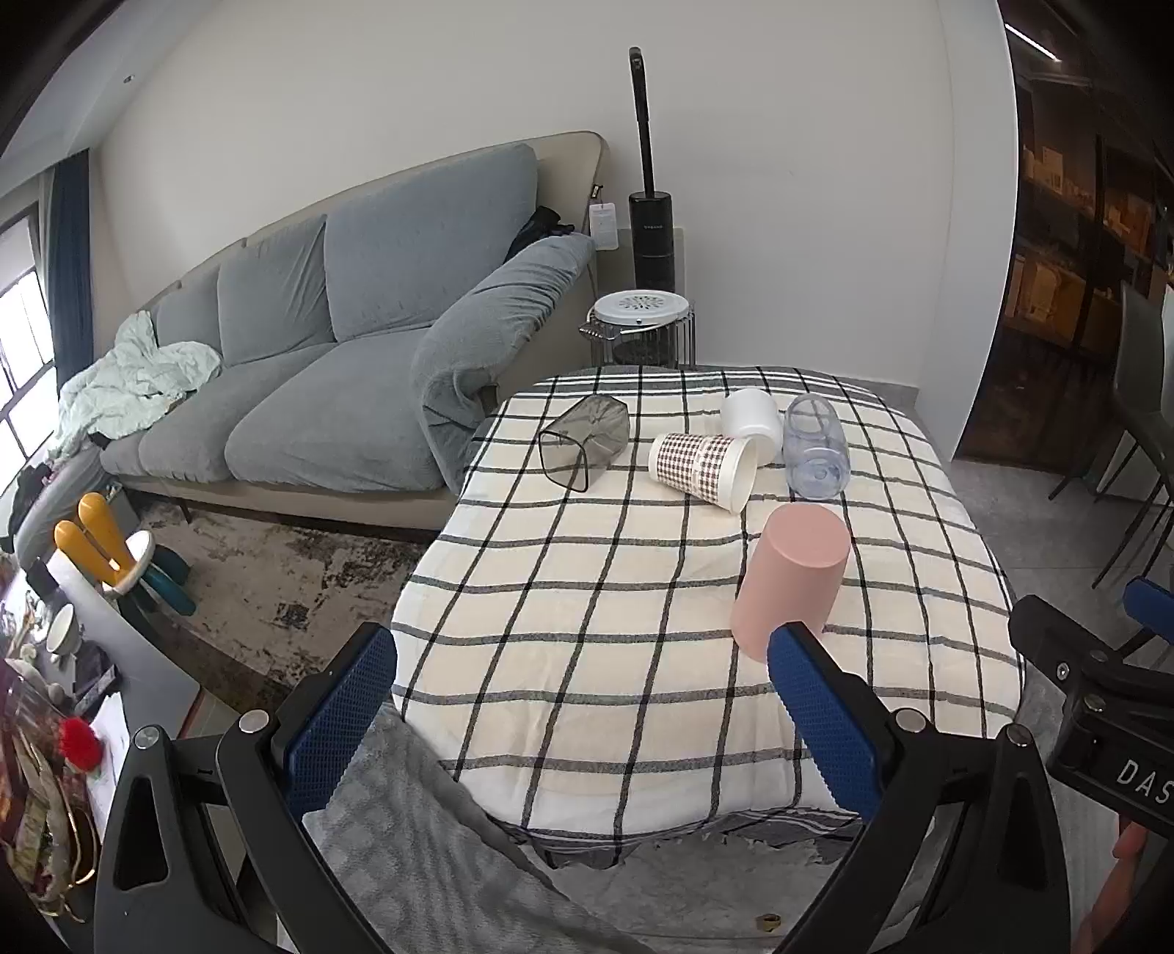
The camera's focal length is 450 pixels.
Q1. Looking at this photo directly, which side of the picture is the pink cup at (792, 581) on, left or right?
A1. Right.

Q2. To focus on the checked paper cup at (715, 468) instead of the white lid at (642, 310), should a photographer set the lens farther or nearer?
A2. Nearer.

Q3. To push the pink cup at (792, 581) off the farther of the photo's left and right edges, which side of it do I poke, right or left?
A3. Right.

